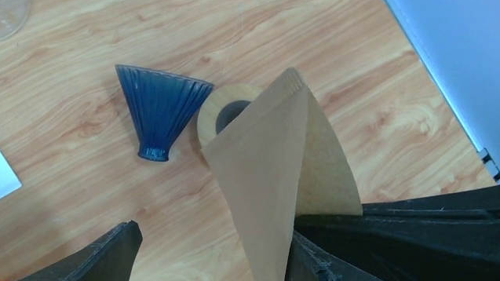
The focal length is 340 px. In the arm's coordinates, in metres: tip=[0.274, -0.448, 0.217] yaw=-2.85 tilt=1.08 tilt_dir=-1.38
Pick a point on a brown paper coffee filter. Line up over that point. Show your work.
Brown paper coffee filter: pixel (275, 157)
Where the gripper would land: (164, 241)
Error right in the image ≈ 0.020 m
Error up in the image ≈ 0.025 m
Image right, in the arm's axes = (cos(yaw), sin(yaw)) = (cos(-2.85), sin(-2.85)) = (-0.958, -0.287)
Image up, in the arm's axes = (-sin(yaw), cos(yaw)) = (0.287, -0.958)
Move = error right · image right + error up · image up = 0.020 · (-0.958, -0.287) + 0.025 · (0.287, -0.958) = (-0.012, -0.030) m
Goal = tip + move = (0.274, -0.448) + (-0.012, -0.030) = (0.262, -0.478) m
Length of the move = √((-0.012)² + (-0.030)²) = 0.032 m
Lined up to begin with (within 0.02 m)? 0.032 ≥ 0.02, so no
